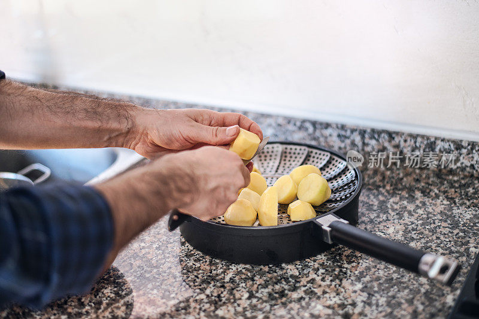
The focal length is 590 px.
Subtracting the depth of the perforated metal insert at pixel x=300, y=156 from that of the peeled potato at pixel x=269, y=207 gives -19.7 cm.
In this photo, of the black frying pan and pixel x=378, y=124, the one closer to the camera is the black frying pan.
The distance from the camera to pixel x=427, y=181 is 100.3 cm.
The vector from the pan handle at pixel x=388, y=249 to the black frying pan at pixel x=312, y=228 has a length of 12.0 cm.
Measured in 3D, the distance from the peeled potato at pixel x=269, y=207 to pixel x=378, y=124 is 32.6 cm.
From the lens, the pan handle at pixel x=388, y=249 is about 68.5 cm away.
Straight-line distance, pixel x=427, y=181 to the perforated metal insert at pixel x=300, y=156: 22.1 cm.
